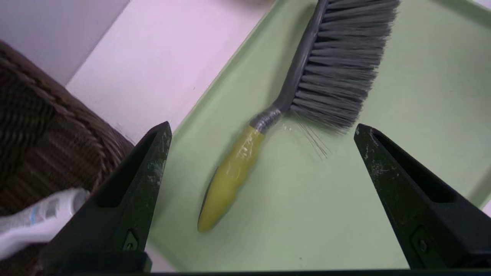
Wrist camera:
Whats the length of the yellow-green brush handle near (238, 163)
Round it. My estimate is 4 in.
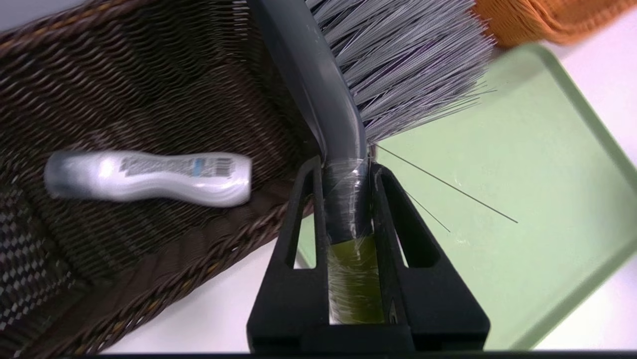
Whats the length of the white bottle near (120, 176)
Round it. My estimate is 6 in.
